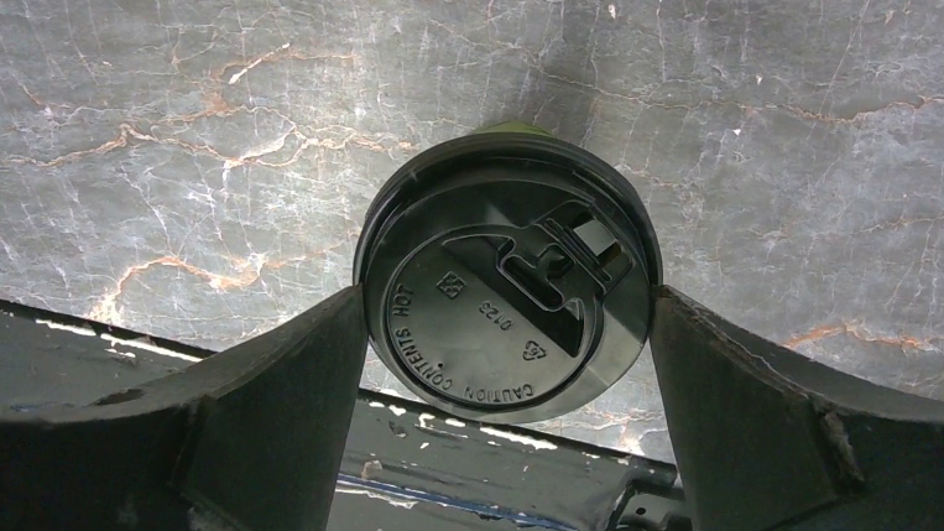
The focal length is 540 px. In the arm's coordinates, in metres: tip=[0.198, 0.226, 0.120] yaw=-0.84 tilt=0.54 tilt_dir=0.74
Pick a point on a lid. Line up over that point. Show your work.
Lid: pixel (507, 285)
Where the gripper would land: (506, 295)
Gap right in the picture ≈ 0.000 m
Gap up in the picture ≈ 0.005 m
Picture right, in the arm's axes = (cos(yaw), sin(yaw)) = (cos(-0.84), sin(-0.84)) = (0.667, -0.745)
Picture up, in the arm's axes = (-sin(yaw), cos(yaw)) = (0.745, 0.667)
Move = gap right × picture right + gap up × picture up = 0.000 × (0.667, -0.745) + 0.005 × (0.745, 0.667) = (0.004, 0.003) m
New position = tip + move = (0.198, 0.226) + (0.004, 0.003) = (0.202, 0.229) m
Length of the move = √(0.004² + 0.003²) = 0.005 m
Lined up before the move (within 0.02 m)? 0.005 < 0.02, so yes
